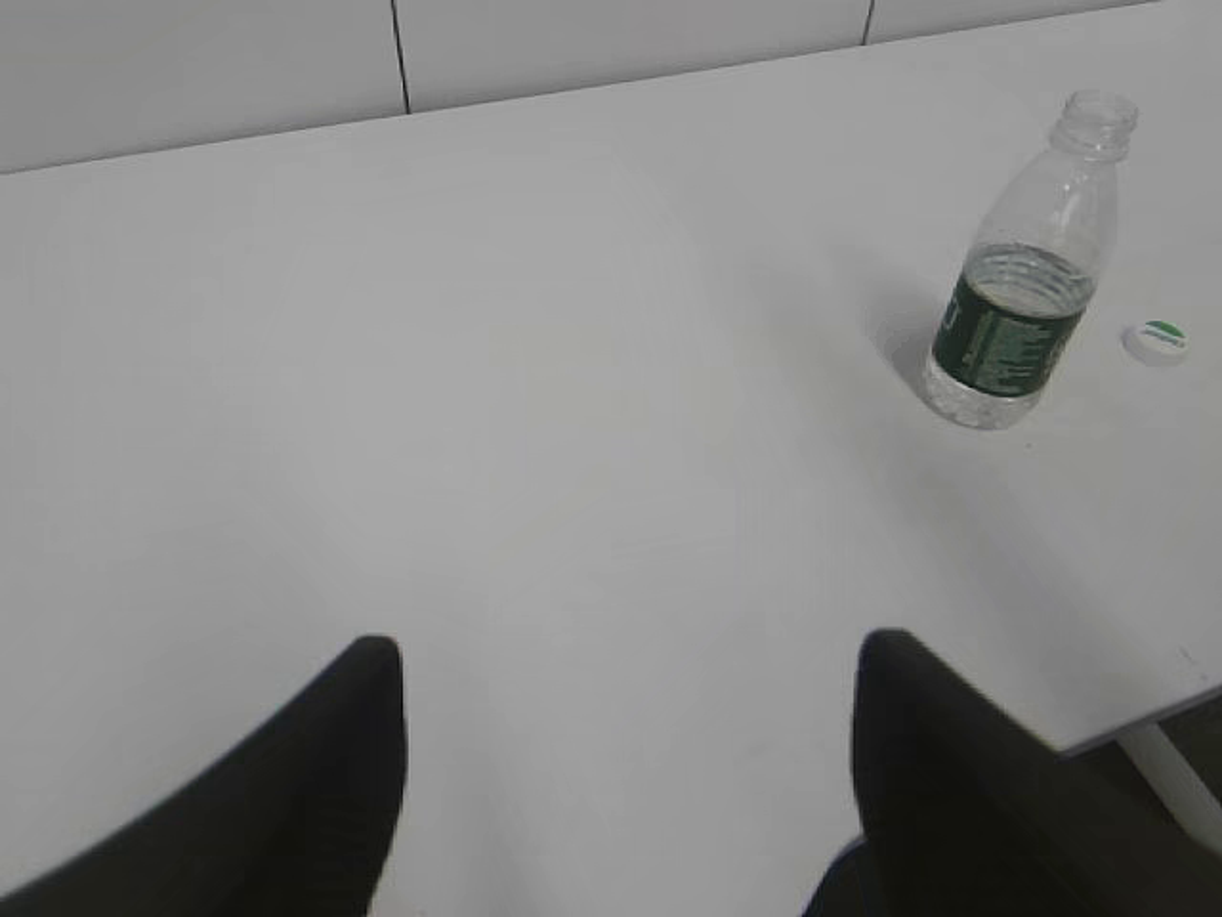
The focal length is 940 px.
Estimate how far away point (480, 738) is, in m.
0.373
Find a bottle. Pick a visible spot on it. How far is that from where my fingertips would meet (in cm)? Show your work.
Where the fingertips would meet: pixel (632, 704), depth ≈ 12.0 cm
Bottle: pixel (1045, 239), depth ≈ 42.3 cm
Ahead = object depth - fingertip depth = 42.3 - 12.0 = 30.3 cm
Right of the fingertips ≈ 19.1 cm
Down from the fingertips ≈ -11.9 cm
Straight-line distance = sqrt(ahead^2 + right^2 + down^2) = sqrt(30.3^2 + 19.1^2 + (-11.9)^2) = 37.7 cm
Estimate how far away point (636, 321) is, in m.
0.550
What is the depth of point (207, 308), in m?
0.549
